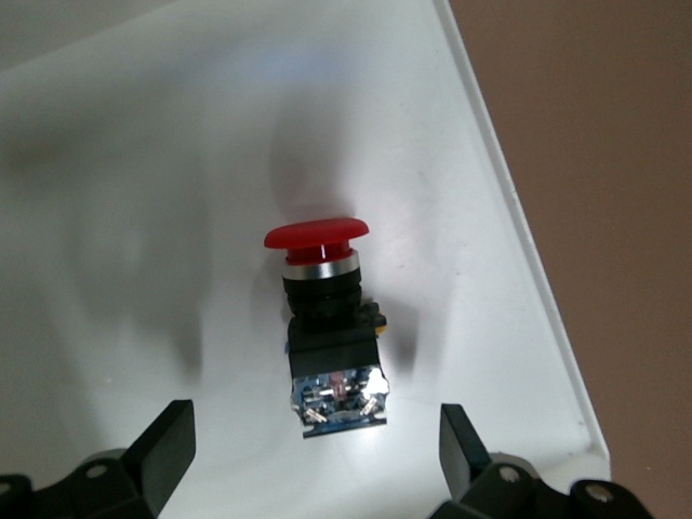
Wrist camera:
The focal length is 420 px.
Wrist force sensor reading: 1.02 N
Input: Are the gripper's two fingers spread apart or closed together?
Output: Spread apart
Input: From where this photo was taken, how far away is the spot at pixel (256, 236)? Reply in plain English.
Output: I'd estimate 17.7 centimetres.
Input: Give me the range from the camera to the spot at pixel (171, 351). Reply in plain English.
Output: Somewhere near 18.1 centimetres.
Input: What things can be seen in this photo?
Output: Red push button, white tray, two black gripper fingers, brown surface
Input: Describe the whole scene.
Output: A push button with a red mushroom-shaped cap and a black body lies in a shiny white tray. Two black gripper fingers reach in from the bottom corners, and a plain brown surface shows beyond the tray on the right.
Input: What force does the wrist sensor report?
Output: 1.02 N
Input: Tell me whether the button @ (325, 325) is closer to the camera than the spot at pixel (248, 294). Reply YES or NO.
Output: YES
